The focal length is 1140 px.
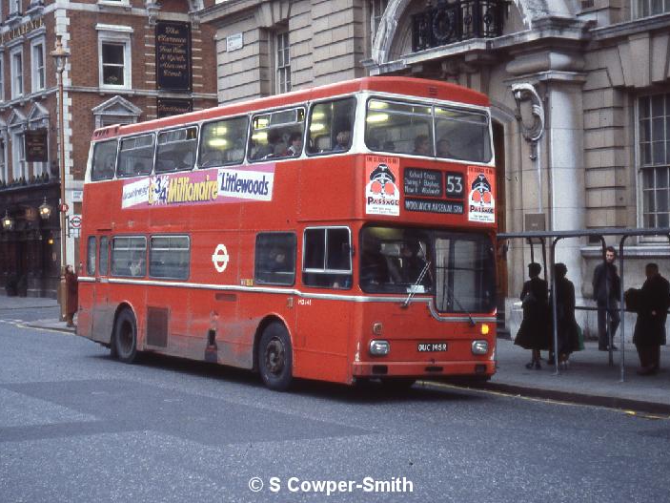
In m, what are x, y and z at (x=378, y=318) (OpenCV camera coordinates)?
(0.56, 0.86, 14.74)

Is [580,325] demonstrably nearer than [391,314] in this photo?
No

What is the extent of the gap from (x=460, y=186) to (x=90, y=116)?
1428 inches

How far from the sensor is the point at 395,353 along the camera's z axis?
1489 centimetres

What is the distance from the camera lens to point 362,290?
14.7m

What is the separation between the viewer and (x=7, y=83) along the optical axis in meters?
54.4

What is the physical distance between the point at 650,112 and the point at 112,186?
401 inches

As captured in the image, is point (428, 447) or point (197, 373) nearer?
point (428, 447)

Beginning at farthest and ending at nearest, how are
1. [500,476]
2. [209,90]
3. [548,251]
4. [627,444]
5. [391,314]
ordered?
[209,90] → [548,251] → [391,314] → [627,444] → [500,476]

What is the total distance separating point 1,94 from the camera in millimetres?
55234

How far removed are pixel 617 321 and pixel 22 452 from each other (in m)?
12.5

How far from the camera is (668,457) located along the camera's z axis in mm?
10548

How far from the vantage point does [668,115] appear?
2113cm

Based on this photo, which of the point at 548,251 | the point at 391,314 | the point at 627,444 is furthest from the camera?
the point at 548,251

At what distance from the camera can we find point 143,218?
66.6ft

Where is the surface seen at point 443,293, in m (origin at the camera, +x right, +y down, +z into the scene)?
(1.46, 0.56, 15.35)

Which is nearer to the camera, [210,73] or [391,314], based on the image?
[391,314]

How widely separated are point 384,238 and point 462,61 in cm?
1006

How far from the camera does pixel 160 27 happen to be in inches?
1723

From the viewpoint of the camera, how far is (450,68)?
957 inches

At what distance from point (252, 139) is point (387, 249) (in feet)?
11.4

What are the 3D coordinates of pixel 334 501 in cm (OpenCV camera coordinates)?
(-1, 187, 855)

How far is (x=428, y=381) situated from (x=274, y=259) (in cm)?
335
